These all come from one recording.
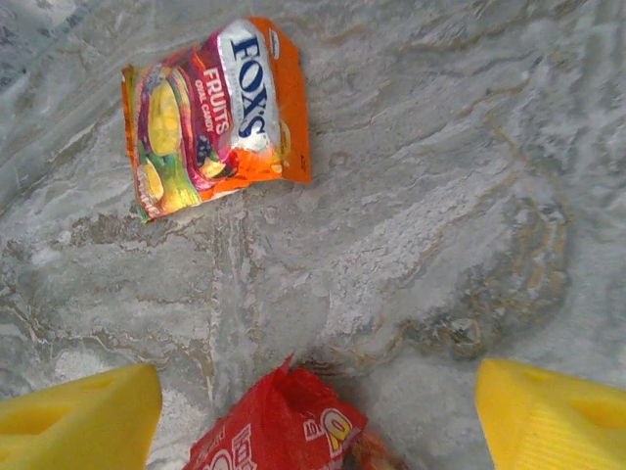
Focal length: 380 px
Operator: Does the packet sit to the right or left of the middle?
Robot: left
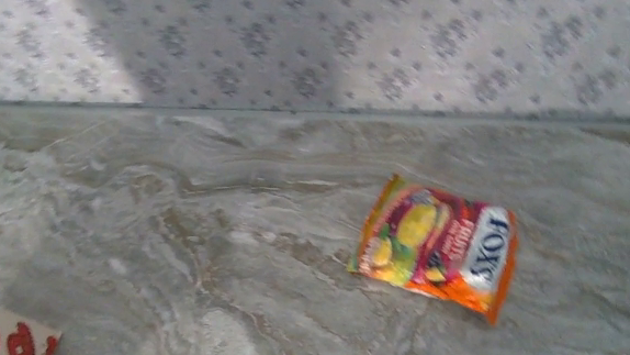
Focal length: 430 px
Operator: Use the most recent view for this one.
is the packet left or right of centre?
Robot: right
